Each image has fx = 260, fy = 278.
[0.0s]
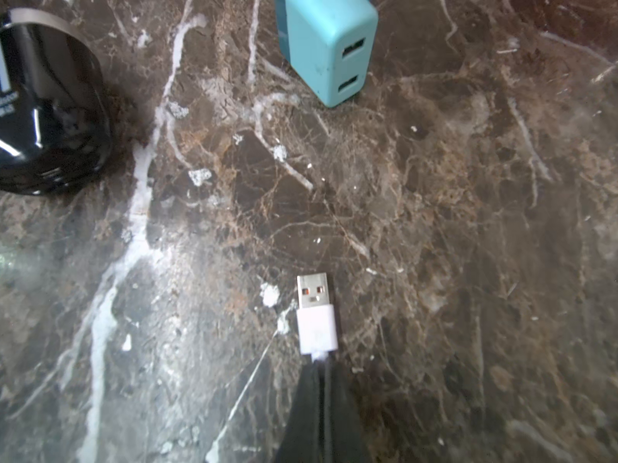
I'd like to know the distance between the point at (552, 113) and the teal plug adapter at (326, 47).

127 mm

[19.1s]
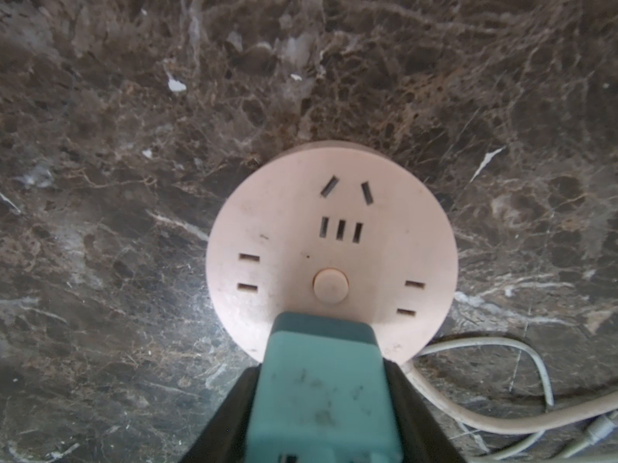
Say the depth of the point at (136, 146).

120 mm

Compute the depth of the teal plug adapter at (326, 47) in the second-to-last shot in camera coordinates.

106 mm

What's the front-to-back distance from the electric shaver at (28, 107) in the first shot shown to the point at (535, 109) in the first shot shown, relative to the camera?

31 mm

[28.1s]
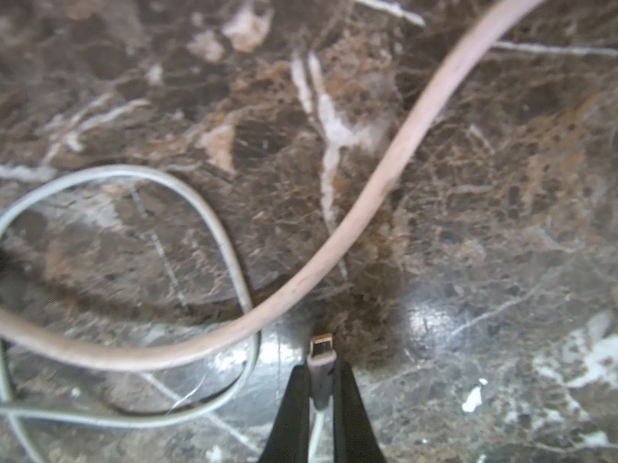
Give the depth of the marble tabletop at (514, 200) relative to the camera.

82 mm

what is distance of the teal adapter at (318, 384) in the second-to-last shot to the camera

75 mm

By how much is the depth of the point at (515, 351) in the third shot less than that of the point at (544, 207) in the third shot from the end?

26 mm

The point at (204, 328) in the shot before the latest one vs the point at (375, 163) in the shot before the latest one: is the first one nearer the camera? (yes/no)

No

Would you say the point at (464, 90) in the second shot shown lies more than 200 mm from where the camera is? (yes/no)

No

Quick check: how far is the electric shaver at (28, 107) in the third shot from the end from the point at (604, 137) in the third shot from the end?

262 mm

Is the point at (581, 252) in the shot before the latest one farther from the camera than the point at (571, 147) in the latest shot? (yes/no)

Yes

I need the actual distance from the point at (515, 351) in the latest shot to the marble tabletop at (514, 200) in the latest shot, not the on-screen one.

53 mm

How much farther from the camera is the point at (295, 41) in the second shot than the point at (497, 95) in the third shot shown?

26 mm

